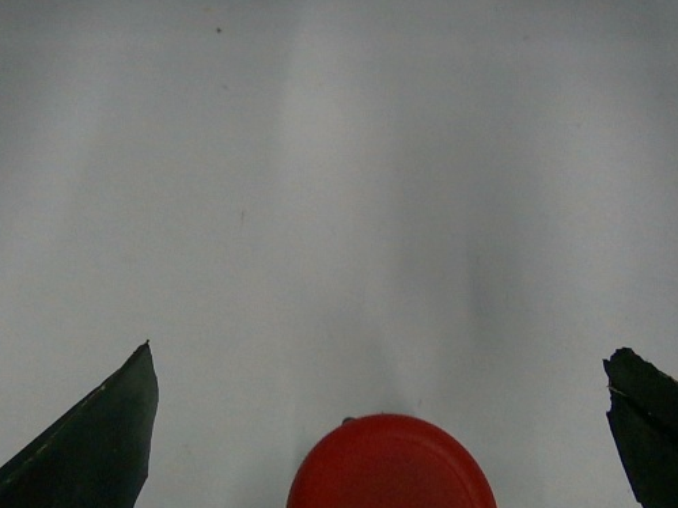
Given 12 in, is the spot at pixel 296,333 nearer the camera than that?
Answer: Yes.
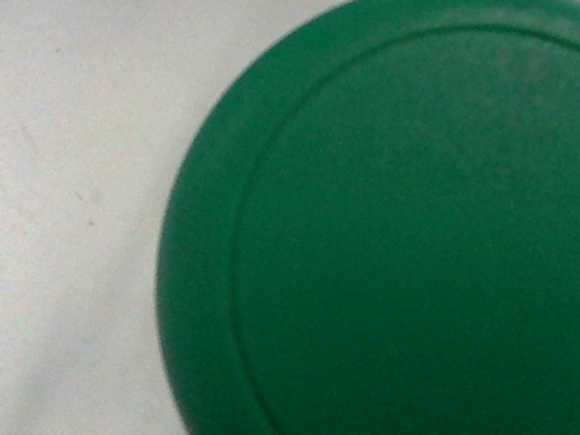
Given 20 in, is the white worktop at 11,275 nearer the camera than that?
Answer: Yes.
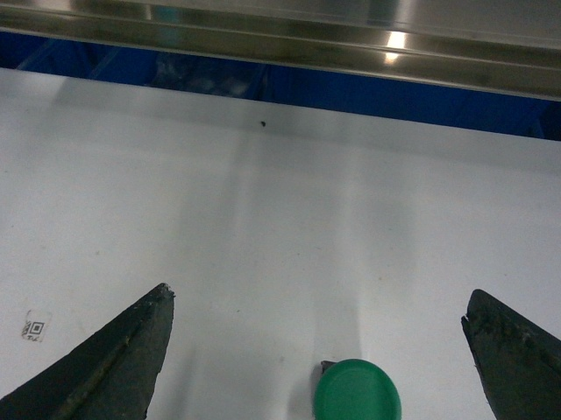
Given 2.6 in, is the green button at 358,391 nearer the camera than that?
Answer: No.
